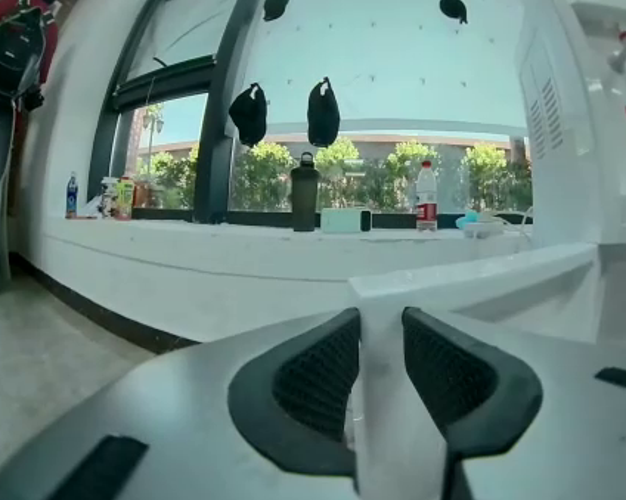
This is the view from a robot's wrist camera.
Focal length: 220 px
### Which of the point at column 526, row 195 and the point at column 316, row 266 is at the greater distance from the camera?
Farther: the point at column 526, row 195

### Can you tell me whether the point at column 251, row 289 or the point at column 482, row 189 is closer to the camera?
It looks like the point at column 251, row 289 is nearer.

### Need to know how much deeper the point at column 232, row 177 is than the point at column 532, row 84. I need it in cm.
by 69.0 cm

